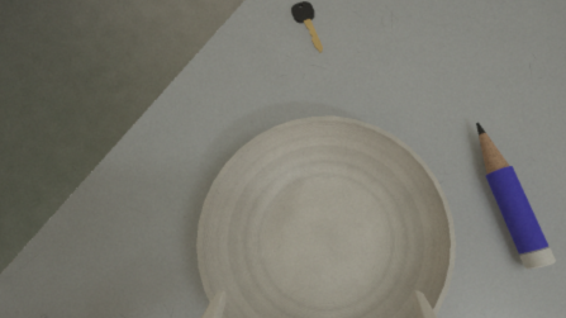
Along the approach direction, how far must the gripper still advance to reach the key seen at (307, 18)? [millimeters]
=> 229
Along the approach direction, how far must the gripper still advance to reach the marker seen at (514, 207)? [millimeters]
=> 93
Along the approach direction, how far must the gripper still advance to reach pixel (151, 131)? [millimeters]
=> 153
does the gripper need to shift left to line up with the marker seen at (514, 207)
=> Nope.
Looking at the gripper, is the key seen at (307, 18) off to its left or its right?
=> left
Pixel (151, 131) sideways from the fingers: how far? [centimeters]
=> left: 13.1
